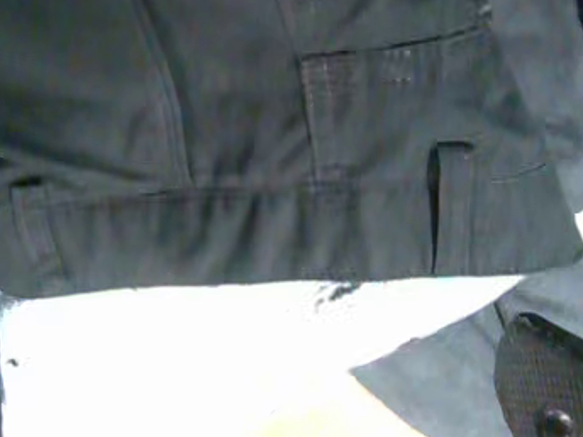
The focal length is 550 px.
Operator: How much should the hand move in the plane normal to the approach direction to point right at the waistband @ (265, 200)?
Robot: Right 0.9 centimeters, down 5.0 centimeters
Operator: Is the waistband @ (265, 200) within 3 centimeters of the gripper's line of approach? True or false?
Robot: False
